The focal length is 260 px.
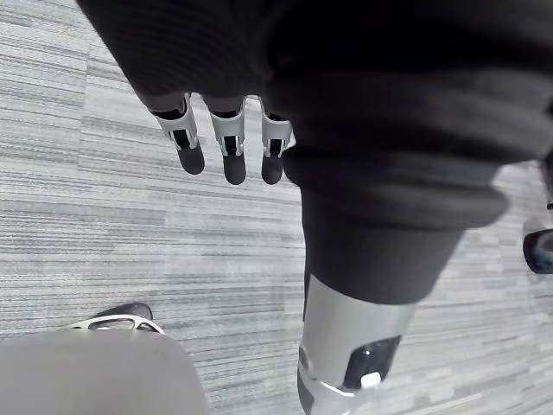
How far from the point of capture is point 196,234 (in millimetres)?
560

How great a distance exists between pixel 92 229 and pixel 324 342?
0.554m

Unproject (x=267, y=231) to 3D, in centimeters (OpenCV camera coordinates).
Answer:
(-3.8, 3.8, 62.4)

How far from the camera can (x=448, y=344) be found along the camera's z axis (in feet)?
2.690

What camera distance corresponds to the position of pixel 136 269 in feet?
1.675

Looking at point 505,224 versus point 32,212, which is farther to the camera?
point 505,224

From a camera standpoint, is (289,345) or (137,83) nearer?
(137,83)

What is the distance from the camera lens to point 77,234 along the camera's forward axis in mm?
483

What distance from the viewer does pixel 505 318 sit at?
0.976 m

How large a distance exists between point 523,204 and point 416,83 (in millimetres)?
1594

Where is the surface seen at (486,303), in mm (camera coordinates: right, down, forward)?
(736, 317, 940)

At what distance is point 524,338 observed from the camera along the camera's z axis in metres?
1.014

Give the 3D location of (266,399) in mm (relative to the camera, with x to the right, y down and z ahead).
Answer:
(-36, 402, 569)

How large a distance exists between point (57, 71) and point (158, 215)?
1.106 feet

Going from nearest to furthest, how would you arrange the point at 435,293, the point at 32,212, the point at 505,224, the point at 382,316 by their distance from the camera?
the point at 382,316, the point at 32,212, the point at 435,293, the point at 505,224

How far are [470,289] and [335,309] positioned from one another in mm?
1078

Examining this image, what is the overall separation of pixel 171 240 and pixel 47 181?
23.9cm

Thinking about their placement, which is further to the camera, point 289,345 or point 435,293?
point 435,293

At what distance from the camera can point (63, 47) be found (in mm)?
514

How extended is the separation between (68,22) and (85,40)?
4.6 cm

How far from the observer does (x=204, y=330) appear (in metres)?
0.540

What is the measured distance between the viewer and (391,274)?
0.067m

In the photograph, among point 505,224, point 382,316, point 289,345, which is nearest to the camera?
point 382,316
